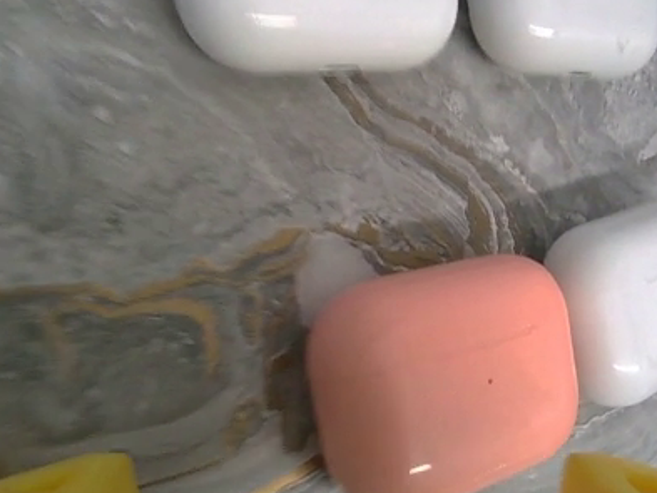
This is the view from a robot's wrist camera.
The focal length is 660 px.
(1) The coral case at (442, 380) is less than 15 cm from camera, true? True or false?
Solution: True
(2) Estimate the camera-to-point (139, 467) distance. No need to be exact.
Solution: Looks like 11 cm.
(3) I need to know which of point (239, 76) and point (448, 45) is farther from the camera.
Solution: Looks like point (448, 45).
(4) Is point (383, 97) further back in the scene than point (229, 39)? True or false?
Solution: True
